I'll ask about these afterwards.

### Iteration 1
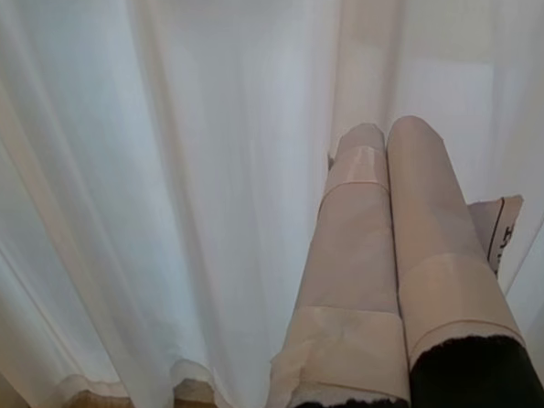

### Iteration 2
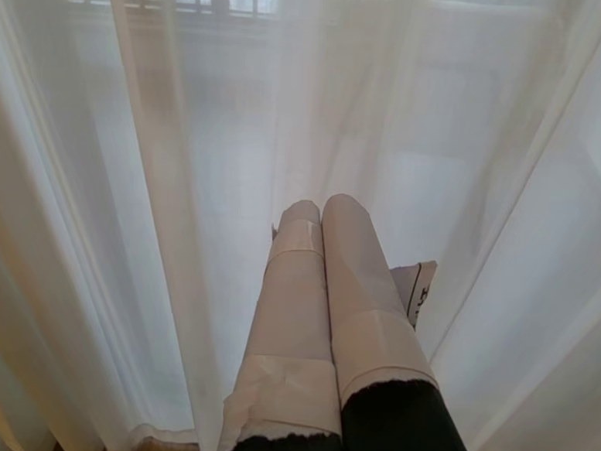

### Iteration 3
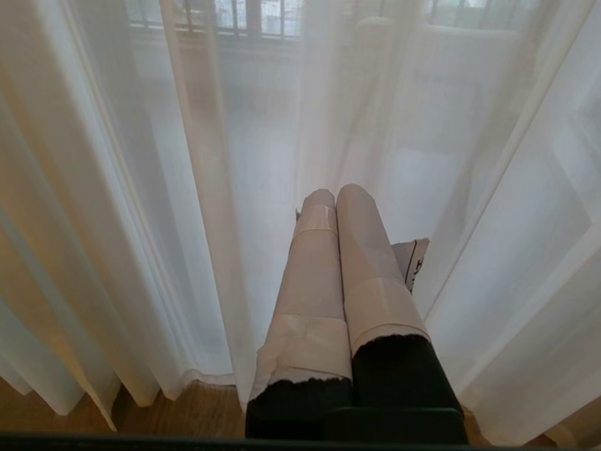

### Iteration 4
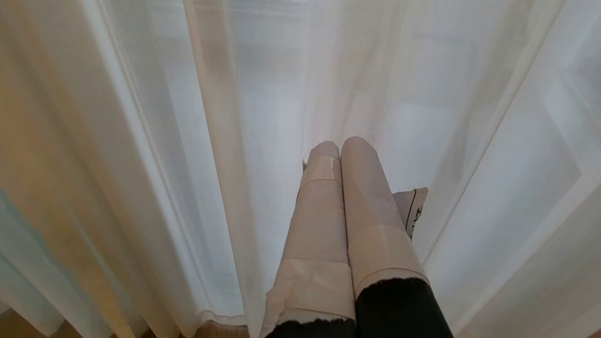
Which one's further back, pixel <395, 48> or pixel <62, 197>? Pixel <62, 197> sits farther back.
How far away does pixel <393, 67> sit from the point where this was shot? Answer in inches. Its depth is about 20.2 in.
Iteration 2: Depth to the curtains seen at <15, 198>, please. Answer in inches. About 22.4 in from the camera.
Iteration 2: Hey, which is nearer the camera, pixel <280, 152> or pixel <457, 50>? It looks like pixel <457, 50> is nearer.
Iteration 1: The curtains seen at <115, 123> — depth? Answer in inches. The depth is 26.7 in.
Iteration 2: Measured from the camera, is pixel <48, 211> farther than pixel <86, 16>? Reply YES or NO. YES
